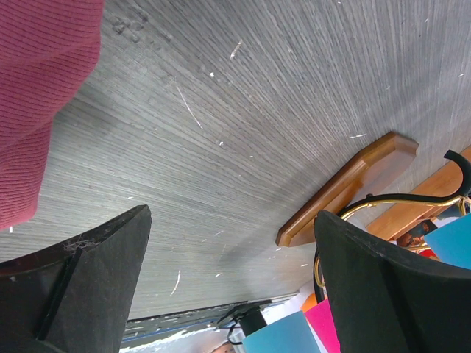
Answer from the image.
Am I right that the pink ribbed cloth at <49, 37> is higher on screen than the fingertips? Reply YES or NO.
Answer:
YES
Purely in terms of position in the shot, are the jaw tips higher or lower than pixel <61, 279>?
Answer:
higher
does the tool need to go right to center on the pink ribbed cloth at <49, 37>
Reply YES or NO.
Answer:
NO
